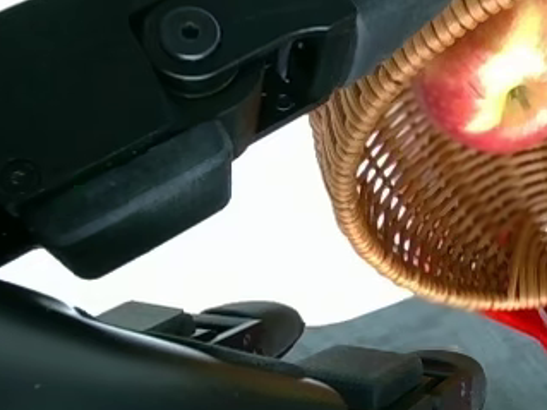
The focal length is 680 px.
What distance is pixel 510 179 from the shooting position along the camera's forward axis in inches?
12.52

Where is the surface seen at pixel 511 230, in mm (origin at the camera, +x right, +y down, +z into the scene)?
(118, 13, 324)

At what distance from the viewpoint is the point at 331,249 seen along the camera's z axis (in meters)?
0.414

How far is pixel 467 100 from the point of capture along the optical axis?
223 millimetres

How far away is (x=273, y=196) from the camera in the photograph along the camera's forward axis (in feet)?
1.201

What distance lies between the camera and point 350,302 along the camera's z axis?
0.471 metres

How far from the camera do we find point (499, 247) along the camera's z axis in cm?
32.3

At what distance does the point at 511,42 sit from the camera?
0.206 m

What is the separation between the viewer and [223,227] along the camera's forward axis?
15.18 inches

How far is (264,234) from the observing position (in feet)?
1.297

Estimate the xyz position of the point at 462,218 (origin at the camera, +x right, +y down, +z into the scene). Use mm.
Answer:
(90, 7, 315)
